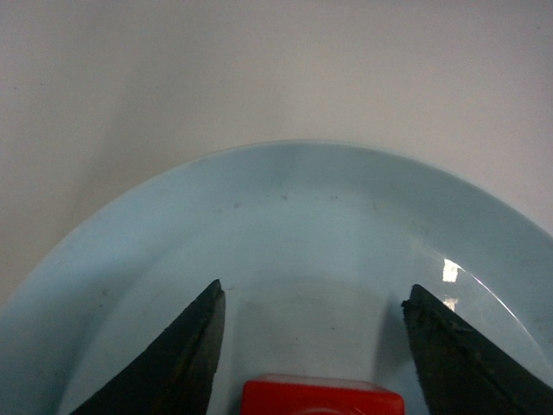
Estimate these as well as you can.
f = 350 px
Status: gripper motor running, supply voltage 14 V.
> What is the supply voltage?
The supply voltage is 14 V.
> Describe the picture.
A close-up view shows two black gripper fingers over a shiny pale blue plate, with a red object at the bottom edge and a plain pale surface behind.
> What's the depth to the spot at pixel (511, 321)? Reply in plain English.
From the lens, the spot at pixel (511, 321) is about 0.102 metres away.
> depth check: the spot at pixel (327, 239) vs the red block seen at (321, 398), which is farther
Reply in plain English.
Ranking the spot at pixel (327, 239) and the red block seen at (321, 398) by depth, the farther comes out as the spot at pixel (327, 239).
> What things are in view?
A pale blue plate, a red object, two black gripper fingers and a pale surface are in view.
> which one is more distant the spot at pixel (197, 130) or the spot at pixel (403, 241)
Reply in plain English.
Of the spot at pixel (197, 130) and the spot at pixel (403, 241), the more distant from the viewpoint is the spot at pixel (197, 130).
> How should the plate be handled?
Hold it gently by the rim and keep it level so nothing slides off.
